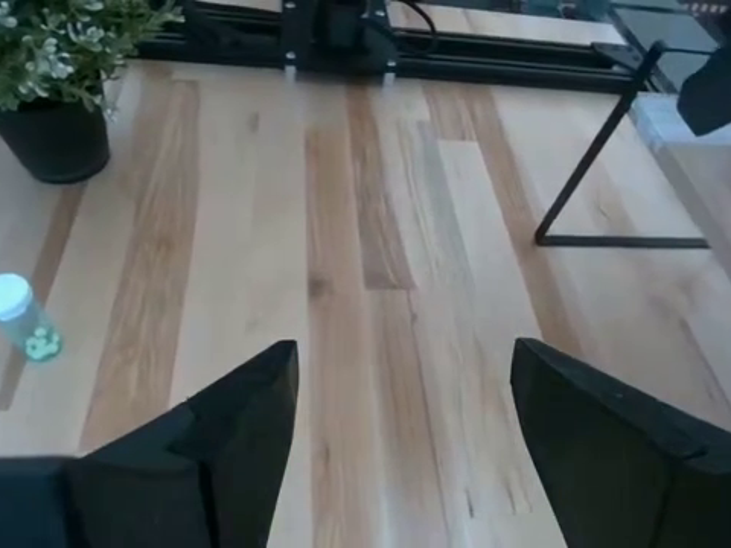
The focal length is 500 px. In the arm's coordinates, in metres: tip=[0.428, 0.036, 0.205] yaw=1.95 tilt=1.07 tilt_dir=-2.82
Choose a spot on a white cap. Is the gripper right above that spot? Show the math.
White cap: at (5, 291)
Going straight down, the gripper lands: below the picture
Offset right in the picture ≈ -0.193 m
Offset up in the picture ≈ 0.111 m
Picture right, in the arm's axes = (cos(yaw), sin(yaw)) = (cos(1.95), sin(1.95)) = (-0.370, 0.929)
Picture up, in the arm's axes = (-sin(yaw), cos(yaw)) = (-0.929, -0.370)
Move = offset right × picture right + offset up × picture up = -0.193 × (-0.370, 0.929) + 0.111 × (-0.929, -0.370) = (-0.032, -0.220) m
New position = tip + move = (0.428, 0.036) + (-0.032, -0.220) = (0.396, -0.184) m
Distance to move = √((-0.032)² + (-0.220)²) = 0.222 m
Lined up (within 0.02 m)? 0.222 ≥ 0.02, so no
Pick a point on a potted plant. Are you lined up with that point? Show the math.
Potted plant: at (17, 55)
Going straight down, the gripper lands: below the picture
Offset right in the picture ≈ -0.199 m
Offset up in the picture ≈ 0.216 m
Picture right, in the arm's axes = (cos(yaw), sin(yaw)) = (cos(1.95), sin(1.95)) = (-0.370, 0.929)
Picture up, in the arm's axes = (-sin(yaw), cos(yaw)) = (-0.929, -0.370)
Move = offset right × picture right + offset up × picture up = -0.199 × (-0.370, 0.929) + 0.216 × (-0.929, -0.370) = (-0.127, -0.265) m
New position = tip + move = (0.428, 0.036) + (-0.127, -0.265) = (0.301, -0.229) m
Distance to move = √((-0.127)² + (-0.265)²) = 0.294 m
Lined up (within 0.02 m)? 0.294 ≥ 0.02, so no
